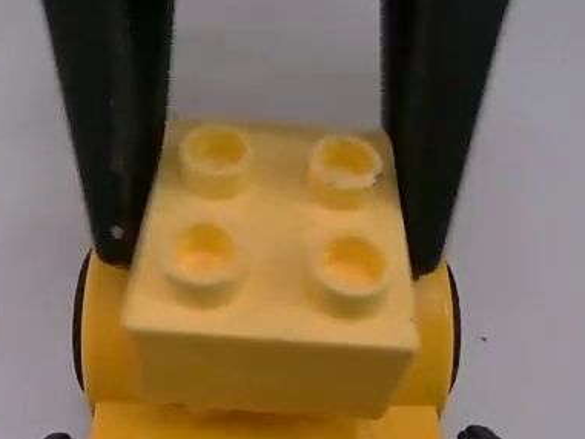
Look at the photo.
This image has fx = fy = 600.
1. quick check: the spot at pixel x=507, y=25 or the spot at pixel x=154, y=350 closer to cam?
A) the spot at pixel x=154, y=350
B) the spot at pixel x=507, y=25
A)
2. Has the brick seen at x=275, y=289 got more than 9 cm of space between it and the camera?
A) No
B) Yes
A)
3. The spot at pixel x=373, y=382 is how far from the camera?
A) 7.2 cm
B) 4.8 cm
A)
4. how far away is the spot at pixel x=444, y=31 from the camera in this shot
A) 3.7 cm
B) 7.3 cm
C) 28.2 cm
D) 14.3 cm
B)
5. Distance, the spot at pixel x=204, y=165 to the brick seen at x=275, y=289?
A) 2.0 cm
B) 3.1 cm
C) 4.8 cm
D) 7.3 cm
A)
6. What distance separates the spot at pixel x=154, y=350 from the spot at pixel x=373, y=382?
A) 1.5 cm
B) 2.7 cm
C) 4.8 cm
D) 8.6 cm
B)
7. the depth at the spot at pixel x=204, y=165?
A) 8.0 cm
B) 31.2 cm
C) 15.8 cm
A)
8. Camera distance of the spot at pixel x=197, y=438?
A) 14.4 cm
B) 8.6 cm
B)
